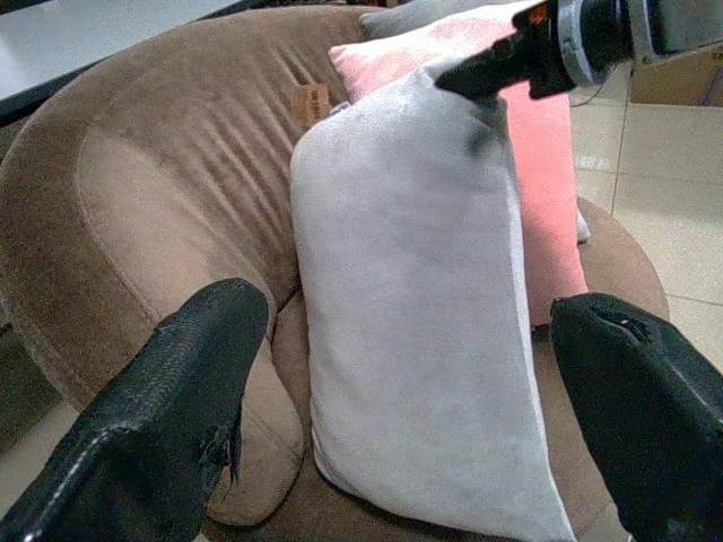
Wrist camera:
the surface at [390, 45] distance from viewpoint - 605 millimetres
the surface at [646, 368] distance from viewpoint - 70 millimetres
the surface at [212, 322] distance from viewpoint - 77 millimetres
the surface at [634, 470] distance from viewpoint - 73 millimetres
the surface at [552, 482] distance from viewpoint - 370 millimetres
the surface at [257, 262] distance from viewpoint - 574 millimetres
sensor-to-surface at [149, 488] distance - 60 millimetres
